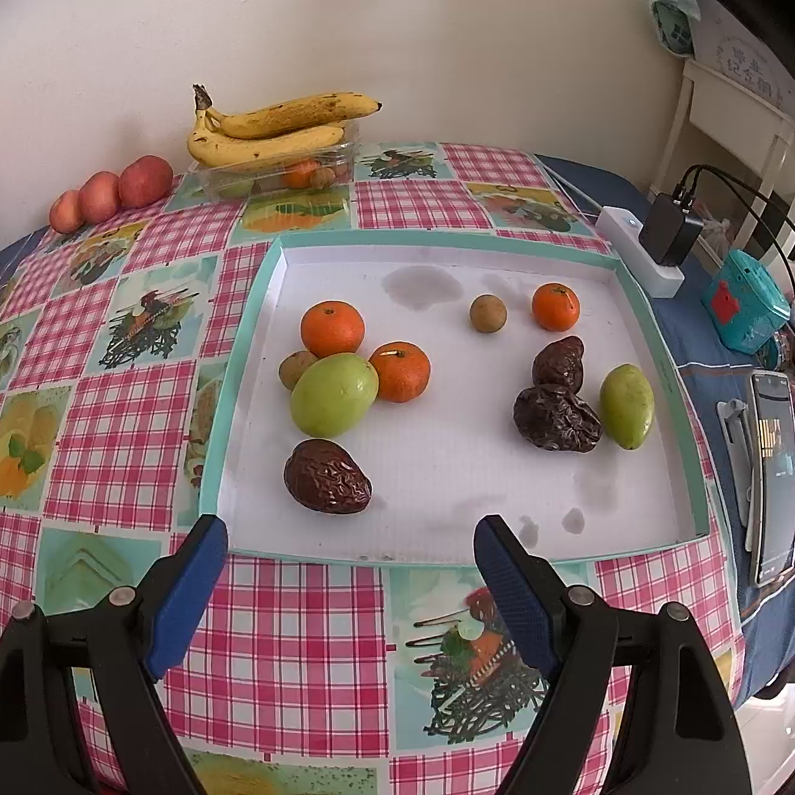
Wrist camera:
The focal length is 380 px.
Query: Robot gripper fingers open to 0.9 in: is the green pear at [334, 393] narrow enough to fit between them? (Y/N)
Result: N
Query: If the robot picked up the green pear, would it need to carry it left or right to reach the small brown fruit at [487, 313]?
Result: right
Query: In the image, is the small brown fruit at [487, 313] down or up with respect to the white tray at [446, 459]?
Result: up
